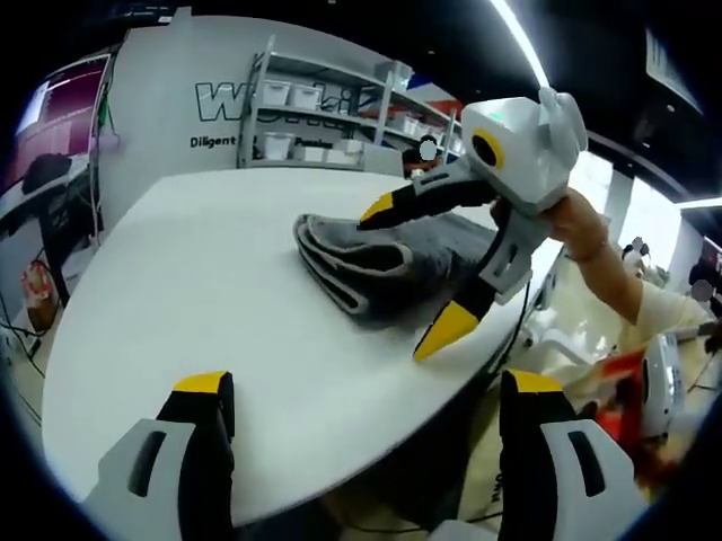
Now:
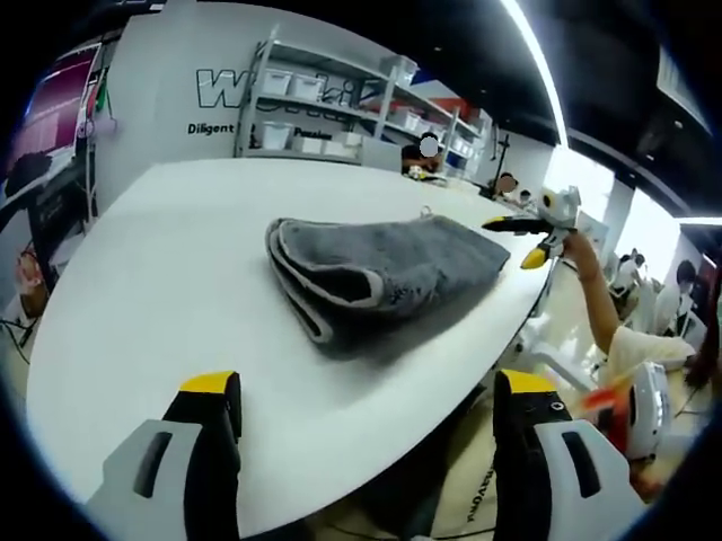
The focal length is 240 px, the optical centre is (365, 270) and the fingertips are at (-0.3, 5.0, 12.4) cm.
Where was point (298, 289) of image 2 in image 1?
[329, 270]
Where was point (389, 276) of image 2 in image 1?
[415, 250]
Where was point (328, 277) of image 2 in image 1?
[361, 255]
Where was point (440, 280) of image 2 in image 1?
[455, 258]
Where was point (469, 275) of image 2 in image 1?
[479, 258]
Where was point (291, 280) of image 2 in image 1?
[322, 264]
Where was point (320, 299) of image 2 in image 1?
[355, 274]
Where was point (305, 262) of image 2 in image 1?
[335, 247]
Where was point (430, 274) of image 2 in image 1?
[446, 252]
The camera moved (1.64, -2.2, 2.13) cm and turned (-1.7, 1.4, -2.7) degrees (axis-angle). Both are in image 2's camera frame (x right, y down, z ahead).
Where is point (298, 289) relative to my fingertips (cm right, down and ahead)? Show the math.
Match in image 1: (329, 270)
Lens distortion: small
Without the rotation = (329, 270) rotated by (1.7, -1.4, 2.7) degrees = (323, 261)
Disparity in y = 261 - 289 = -28 px
Pixels from centre = 261 - 270 = -9 px
Depth = (focal length * move down - pixels from centre * move ahead) / disparity = (240 * (-2.2) - (-9) * 2.13) / (-28) = (-528 - (-19.17)) / (-28) = -508.83 / (-28) = 18.2 cm
Right of the camera = (x - centre x) * depth / focal length = (298 - 365) * 18.2 / 240 = -5.1 cm
Down from the camera = (y - centre y) * depth / focal length = (289 - 270) * 18.2 / 240 = 1.4 cm
Offset = (right, down, depth) - fingertips = (-5.1, 1.4, 18.2) - (-0.3, 5.0, 12.4) = (-4.8, -3.6, 5.8) cm
Would the fingertips close on that exact spot? no
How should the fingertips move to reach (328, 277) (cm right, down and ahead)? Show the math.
Match in image 1: (361, 255)
Lens distortion: small
Without the rotation = (361, 255) rotated by (1.7, -1.4, 2.7) degrees = (356, 248)
Disparity in y = 248 - 277 = -29 px
Pixels from centre = 248 - 270 = -22 px
Depth = (focal length * move down - pixels from centre * move ahead) / disparity = (240 * (-2.2) - (-22) * 2.13) / (-29) = (-528 - (-46.86)) / (-29) = -481.14 / (-29) = 16.6 cm
Right of the camera = (x - centre x) * depth / focal length = (328 - 365) * 16.6 / 240 = -2.6 cm
Down from the camera = (y - centre y) * depth / focal length = (277 - 270) * 16.6 / 240 = 0.5 cm
Offset = (right, down, depth) - fingertips = (-2.6, 0.5, 16.6) - (-0.3, 5.0, 12.4) = (-2.3, -4.5, 4.2) cm
Would the fingertips close on that exact spot? no
